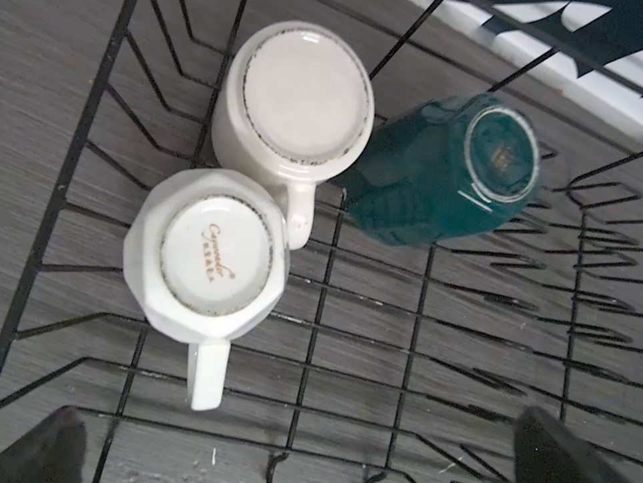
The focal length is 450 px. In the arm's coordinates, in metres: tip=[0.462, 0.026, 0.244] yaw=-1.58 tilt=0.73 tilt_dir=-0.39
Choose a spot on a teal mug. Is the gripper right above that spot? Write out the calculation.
Teal mug: at (445, 171)
Where the gripper would land: (211, 356)
Offset right in the picture: about 0.112 m
Offset up in the picture: about 0.082 m
Picture right, in the arm's axes = (cos(yaw), sin(yaw)) = (cos(-1.58), sin(-1.58)) = (-0.009, -1.000)
Picture up, in the arm's axes = (-sin(yaw), cos(yaw)) = (1.000, -0.009)
Move = offset right * picture right + offset up * picture up = 0.112 * (-0.009, -1.000) + 0.082 * (1.000, -0.009) = (0.081, -0.113) m
Target = tip + move = (0.462, 0.026) + (0.081, -0.113) = (0.543, -0.087) m
Distance to move = sqrt(0.081^2 + (-0.113)^2) = 0.139 m
Lined up (within 0.02 m)? 0.139 >= 0.02, so no
